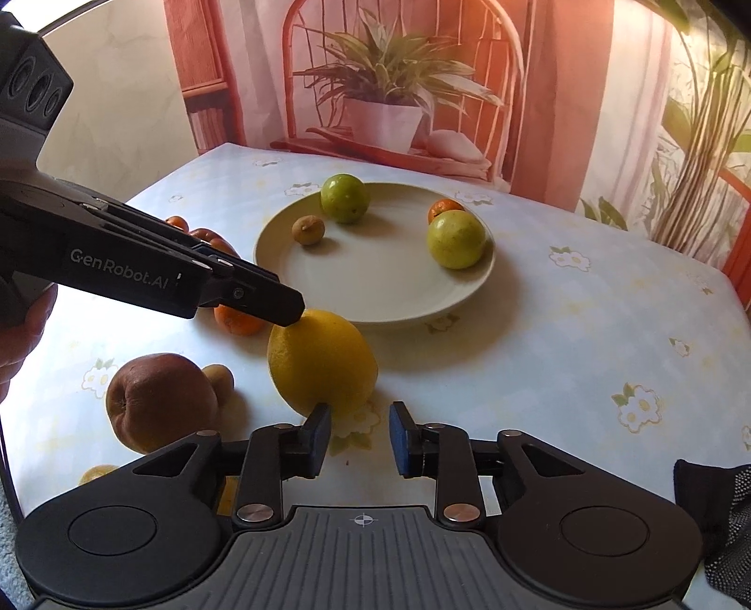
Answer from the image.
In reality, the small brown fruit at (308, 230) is 1.1 inches wide.
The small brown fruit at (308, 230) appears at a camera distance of 11.5 inches.
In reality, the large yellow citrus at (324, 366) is 1.8 inches wide.
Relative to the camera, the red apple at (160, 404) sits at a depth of 6.1 inches.
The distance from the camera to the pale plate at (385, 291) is 10.4 inches.
